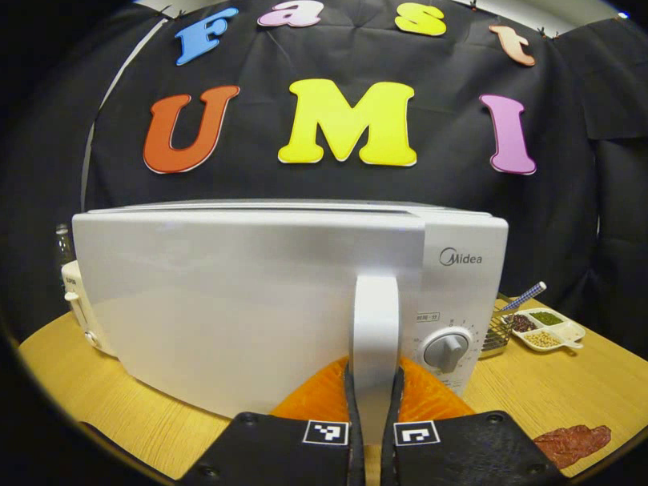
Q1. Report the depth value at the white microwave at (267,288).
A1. The white microwave at (267,288) lies at roughly 14.9 cm from the camera.

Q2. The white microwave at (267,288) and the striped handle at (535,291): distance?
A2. Measured point to point, the white microwave at (267,288) and the striped handle at (535,291) are 31.4 cm apart.

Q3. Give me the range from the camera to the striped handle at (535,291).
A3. The camera is separated from the striped handle at (535,291) by 23.8 cm.

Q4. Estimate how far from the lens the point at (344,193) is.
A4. The point at (344,193) appears at a camera distance of 62.3 cm.

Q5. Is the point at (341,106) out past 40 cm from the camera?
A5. yes

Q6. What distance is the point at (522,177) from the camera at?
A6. The point at (522,177) has a depth from the camera of 56.0 cm.

